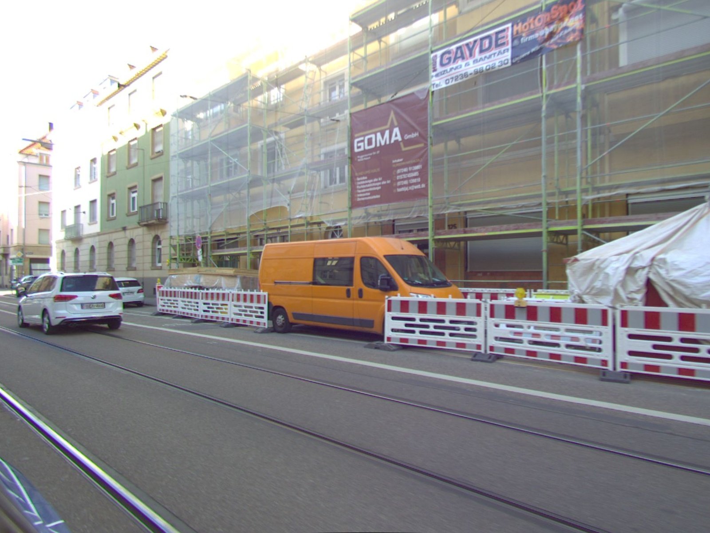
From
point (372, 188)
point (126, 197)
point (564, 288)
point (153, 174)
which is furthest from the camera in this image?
point (126, 197)

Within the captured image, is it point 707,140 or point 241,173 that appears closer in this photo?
point 707,140

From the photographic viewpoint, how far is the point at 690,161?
8.00m

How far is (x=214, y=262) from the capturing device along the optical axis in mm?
23454

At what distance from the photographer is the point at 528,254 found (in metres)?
12.0

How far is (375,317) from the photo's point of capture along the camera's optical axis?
965cm

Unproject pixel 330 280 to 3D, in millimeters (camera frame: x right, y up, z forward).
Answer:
(-596, -344, 11137)

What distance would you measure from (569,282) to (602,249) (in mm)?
1072

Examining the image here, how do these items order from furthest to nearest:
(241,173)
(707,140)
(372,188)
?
1. (241,173)
2. (372,188)
3. (707,140)

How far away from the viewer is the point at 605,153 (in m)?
8.94

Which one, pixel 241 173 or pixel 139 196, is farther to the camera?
pixel 139 196

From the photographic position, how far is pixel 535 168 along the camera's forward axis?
11.8m

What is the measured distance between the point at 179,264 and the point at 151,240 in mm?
7096

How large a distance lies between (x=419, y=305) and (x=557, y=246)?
4.84 m

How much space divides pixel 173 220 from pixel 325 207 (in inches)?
364

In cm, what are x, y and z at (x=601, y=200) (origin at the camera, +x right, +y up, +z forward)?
(558, 144, 981)

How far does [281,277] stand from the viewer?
39.1 ft

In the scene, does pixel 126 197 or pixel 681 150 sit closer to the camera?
pixel 681 150

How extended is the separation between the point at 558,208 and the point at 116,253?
31.1 metres

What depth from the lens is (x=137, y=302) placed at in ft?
49.2

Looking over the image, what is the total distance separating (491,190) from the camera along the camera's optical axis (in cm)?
1072

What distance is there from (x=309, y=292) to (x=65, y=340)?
19.6ft

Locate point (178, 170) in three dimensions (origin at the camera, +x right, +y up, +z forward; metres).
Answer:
(-8.71, 4.60, 22.13)
